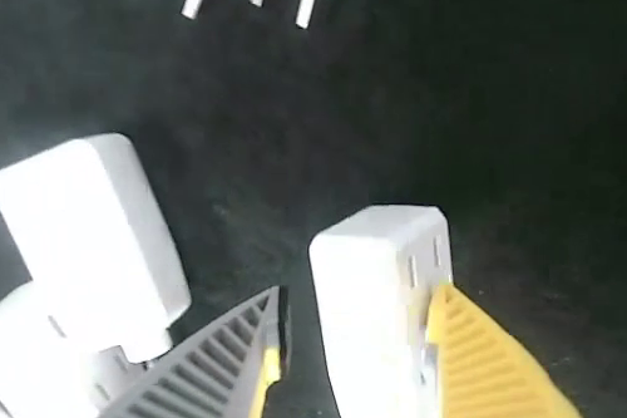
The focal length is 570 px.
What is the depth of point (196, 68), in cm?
14.0
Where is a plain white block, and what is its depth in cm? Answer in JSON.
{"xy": [79, 209], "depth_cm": 13.5}
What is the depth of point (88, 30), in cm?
14.2
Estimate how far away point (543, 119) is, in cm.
12.9
